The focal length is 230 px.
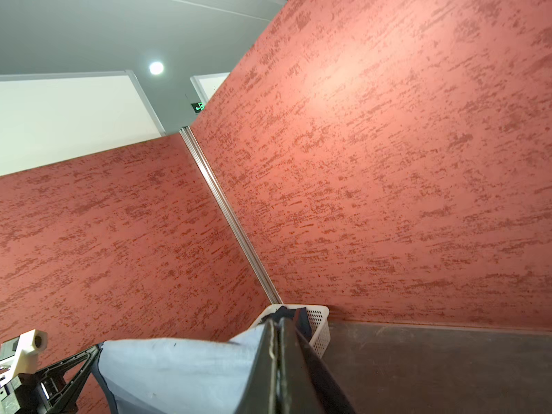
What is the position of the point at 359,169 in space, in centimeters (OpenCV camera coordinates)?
(23.4, -10.1, 65.3)

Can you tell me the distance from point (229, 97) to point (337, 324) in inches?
34.98

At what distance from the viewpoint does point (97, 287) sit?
0.697 metres

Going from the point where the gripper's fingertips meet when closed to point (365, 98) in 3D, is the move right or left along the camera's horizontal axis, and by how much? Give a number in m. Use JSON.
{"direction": "right", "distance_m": 0.226}

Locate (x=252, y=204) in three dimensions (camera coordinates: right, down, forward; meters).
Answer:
(-0.102, -0.013, 0.972)

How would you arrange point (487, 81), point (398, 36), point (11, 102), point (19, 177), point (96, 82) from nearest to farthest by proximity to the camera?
point (487, 81)
point (398, 36)
point (19, 177)
point (11, 102)
point (96, 82)

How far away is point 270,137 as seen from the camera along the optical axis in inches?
30.81

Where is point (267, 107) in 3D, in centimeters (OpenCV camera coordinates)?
(-2.8, -30.5, 74.7)

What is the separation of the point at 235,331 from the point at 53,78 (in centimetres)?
108.9

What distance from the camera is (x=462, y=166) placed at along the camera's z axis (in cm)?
52.0

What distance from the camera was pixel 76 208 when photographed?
70.7 cm

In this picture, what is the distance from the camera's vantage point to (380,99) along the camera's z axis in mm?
558

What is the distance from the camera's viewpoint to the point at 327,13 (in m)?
0.552

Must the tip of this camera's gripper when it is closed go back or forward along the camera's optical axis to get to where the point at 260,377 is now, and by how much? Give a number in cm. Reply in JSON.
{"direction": "back", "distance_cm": 3.0}

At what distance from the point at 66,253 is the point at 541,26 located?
1167 millimetres

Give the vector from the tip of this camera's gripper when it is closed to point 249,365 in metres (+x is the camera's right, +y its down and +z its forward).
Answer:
(-0.016, 0.050, 0.062)

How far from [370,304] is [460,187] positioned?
46.5 centimetres

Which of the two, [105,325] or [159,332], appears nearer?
[105,325]

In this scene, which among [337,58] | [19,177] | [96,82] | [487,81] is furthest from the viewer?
[96,82]

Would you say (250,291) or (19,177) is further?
(250,291)

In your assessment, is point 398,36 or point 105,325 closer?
point 398,36

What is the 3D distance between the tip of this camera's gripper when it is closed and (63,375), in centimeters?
54.0

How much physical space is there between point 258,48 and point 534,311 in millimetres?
950

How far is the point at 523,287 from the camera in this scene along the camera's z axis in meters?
0.544

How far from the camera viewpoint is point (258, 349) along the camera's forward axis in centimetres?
7.7

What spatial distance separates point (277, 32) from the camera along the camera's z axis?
63.6 cm

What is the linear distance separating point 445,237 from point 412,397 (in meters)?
0.369
